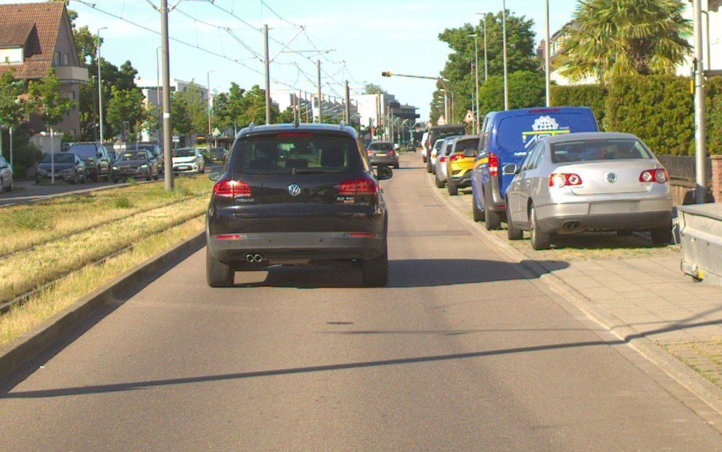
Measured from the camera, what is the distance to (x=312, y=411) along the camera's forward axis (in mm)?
11539

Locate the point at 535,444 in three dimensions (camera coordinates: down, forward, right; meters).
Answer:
(1.09, 10.46, 0.88)

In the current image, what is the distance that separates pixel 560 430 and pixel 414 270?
1270 cm

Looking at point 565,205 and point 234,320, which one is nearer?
point 234,320

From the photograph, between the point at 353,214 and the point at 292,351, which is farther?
the point at 353,214

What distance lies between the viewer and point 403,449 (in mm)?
10295

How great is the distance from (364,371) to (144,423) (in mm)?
2674

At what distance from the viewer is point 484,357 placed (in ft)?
47.2

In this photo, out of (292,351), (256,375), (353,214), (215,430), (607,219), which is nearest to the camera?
(215,430)

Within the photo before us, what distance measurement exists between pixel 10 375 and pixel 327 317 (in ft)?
16.6

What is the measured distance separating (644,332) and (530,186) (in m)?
13.0

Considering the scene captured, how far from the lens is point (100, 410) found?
461 inches

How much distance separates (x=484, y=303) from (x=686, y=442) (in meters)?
8.41

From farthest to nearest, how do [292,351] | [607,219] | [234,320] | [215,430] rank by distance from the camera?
[607,219], [234,320], [292,351], [215,430]

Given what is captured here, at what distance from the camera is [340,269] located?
20414 mm

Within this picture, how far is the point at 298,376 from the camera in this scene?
43.8 feet

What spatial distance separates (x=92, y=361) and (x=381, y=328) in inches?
119

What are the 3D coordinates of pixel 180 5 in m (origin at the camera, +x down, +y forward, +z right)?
(-6.29, 59.17, -5.19)

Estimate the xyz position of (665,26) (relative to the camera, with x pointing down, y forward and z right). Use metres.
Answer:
(-5.14, 53.65, 7.90)

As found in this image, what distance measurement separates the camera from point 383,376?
43.6 ft

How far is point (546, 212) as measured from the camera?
26954 millimetres

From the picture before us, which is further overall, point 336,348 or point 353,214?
point 353,214

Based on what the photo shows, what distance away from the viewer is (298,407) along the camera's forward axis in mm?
11756
